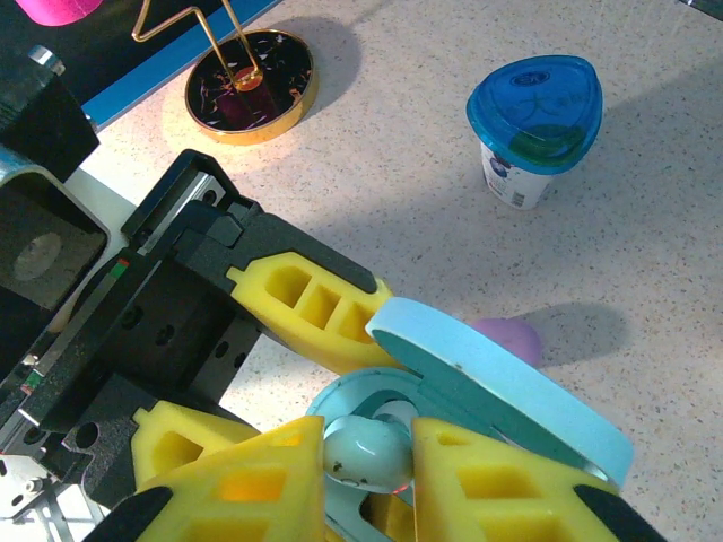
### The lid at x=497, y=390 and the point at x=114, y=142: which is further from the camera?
point at x=114, y=142

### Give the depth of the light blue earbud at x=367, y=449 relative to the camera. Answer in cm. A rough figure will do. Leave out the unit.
9

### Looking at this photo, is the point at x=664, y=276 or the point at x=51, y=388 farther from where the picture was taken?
point at x=664, y=276

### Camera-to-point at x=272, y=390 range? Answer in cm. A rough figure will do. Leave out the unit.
39

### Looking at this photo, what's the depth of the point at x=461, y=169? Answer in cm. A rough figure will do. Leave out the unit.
44

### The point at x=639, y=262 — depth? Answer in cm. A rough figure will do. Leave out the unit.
38

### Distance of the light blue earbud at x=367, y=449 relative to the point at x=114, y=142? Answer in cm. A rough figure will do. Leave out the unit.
57

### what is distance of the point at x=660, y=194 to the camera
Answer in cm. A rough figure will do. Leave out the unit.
39

